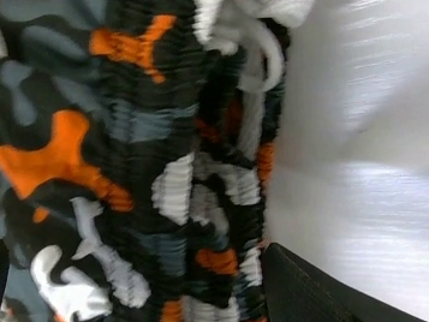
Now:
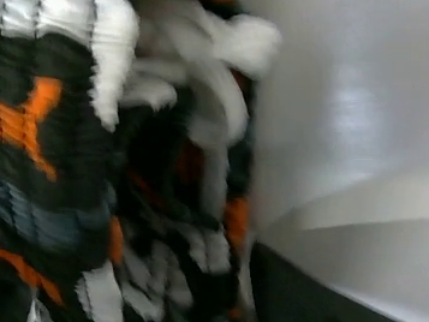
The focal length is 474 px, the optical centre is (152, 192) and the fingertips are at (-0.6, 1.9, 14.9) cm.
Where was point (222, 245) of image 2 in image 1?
[254, 181]
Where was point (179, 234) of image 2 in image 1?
[218, 177]
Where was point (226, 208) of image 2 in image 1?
[258, 150]
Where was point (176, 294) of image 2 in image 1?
[215, 224]
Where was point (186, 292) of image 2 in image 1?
[223, 222]
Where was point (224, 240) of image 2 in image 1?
[255, 178]
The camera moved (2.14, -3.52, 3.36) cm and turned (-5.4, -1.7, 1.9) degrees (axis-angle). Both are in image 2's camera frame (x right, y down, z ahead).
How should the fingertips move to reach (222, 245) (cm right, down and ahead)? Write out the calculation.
In image 1: (254, 181)
Lens distortion: small
Without the rotation = (254, 181) rotated by (5.4, 1.7, -1.9) degrees = (268, 132)
Parallax in y = 132 − 245 = -113 px
Pixels from centre = 132 − 192 = -60 px
Depth = (focal length × move down − pixels from centre × move ahead) / parallax = (474 × (-3.52) − (-60) × 3.36) / (-113) = (-1668.48 − (-201.6)) / (-113) = -1466.88 / (-113) = 13.0 cm
Right of the camera = (x − centre x) × depth / focal length = (222 − 152) × 13.0 / 474 = 1.9 cm
Down from the camera = (y − centre y) × depth / focal length = (245 − 192) × 13.0 / 474 = 1.5 cm
From the fingertips = (right, down, depth) − fingertips = (1.9, 1.5, 13.0) − (-0.6, 1.9, 14.9) = (2.5, -0.4, -1.9) cm
Between the fingers? maybe
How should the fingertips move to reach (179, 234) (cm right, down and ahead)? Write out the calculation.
In image 1: (218, 177)
Lens distortion: small
Without the rotation = (218, 177) rotated by (5.4, 1.7, -1.9) degrees = (232, 129)
Parallax in y = 129 − 234 = -105 px
Pixels from centre = 129 − 192 = -63 px
Depth = (focal length × move down − pixels from centre × move ahead) / parallax = (474 × (-3.52) − (-63) × 3.36) / (-105) = (-1668.48 − (-211.68)) / (-105) = -1456.8 / (-105) = 13.9 cm
Right of the camera = (x − centre x) × depth / focal length = (179 − 152) × 13.9 / 474 = 0.8 cm
Down from the camera = (y − centre y) × depth / focal length = (234 − 192) × 13.9 / 474 = 1.2 cm
From the fingertips = (right, down, depth) − fingertips = (0.8, 1.2, 13.9) − (-0.6, 1.9, 14.9) = (1.4, -0.7, -1.0) cm
Between the fingers? maybe
